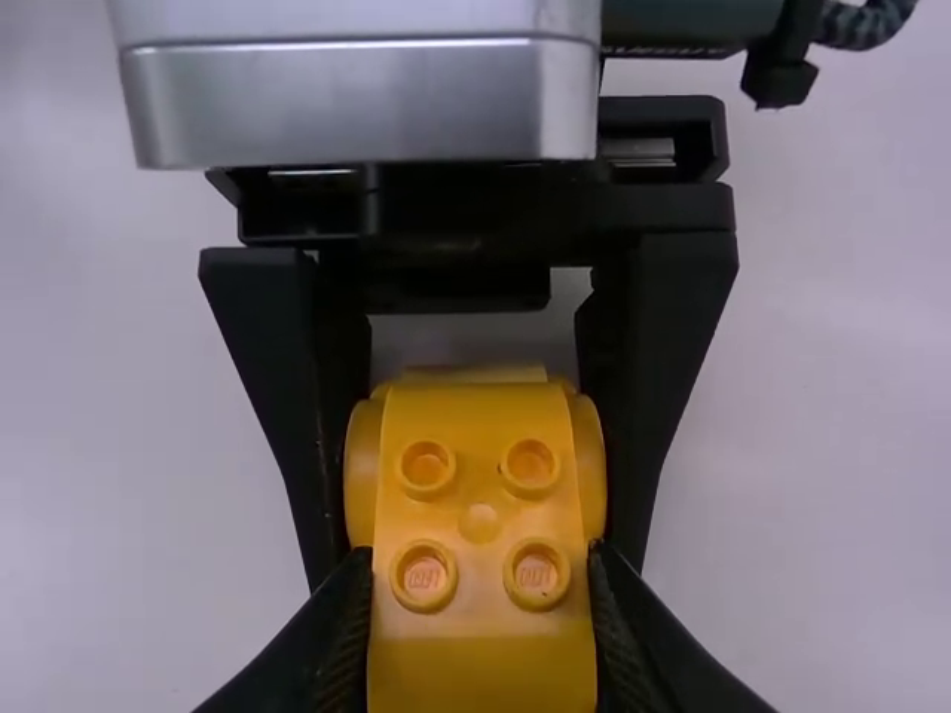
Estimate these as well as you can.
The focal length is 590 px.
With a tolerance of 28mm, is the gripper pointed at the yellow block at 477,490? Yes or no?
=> yes
